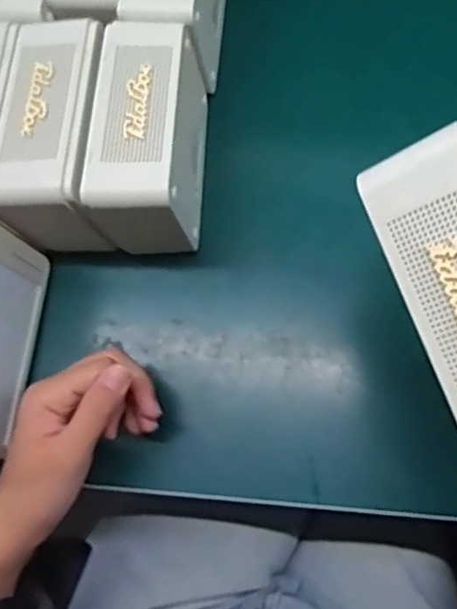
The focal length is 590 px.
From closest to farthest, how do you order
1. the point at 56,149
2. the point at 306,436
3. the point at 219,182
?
the point at 56,149 < the point at 306,436 < the point at 219,182

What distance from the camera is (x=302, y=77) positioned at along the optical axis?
19.15 inches

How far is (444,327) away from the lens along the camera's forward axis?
0.232 m

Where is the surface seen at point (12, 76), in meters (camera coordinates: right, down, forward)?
(-0.140, -0.152, 0.392)

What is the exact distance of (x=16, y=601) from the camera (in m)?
0.411

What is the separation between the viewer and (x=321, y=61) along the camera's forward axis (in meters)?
0.485

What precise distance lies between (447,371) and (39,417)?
0.244m

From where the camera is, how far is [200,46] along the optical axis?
43.1 cm

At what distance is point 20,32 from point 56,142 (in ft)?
0.312

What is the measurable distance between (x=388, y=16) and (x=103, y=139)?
0.288m

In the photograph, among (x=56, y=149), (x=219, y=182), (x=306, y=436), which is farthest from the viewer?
(x=219, y=182)

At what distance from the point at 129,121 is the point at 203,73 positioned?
0.110 m

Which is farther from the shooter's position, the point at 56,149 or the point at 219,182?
the point at 219,182

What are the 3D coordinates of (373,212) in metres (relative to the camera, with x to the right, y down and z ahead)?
(0.061, -0.039, 0.239)

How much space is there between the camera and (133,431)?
0.410 m

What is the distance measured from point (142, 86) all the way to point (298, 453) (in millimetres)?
268

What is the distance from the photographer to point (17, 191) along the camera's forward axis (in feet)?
1.230

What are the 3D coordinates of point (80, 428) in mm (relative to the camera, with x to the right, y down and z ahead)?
(-81, 67, 370)

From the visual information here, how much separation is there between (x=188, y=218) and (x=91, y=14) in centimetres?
15.8

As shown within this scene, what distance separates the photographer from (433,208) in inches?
8.85

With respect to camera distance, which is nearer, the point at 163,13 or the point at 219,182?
the point at 163,13

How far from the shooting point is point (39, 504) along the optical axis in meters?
0.376
